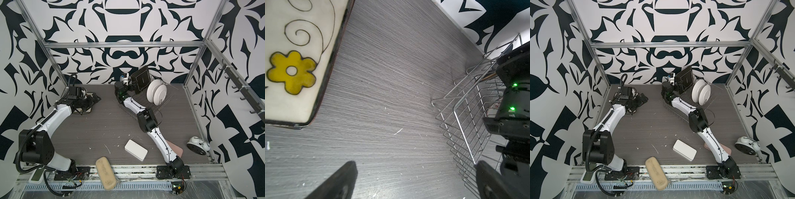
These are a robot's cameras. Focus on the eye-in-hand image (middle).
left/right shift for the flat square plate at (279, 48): 16.4 cm left
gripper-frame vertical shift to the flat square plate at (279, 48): 6.9 cm up
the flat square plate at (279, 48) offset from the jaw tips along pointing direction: 10.3 cm
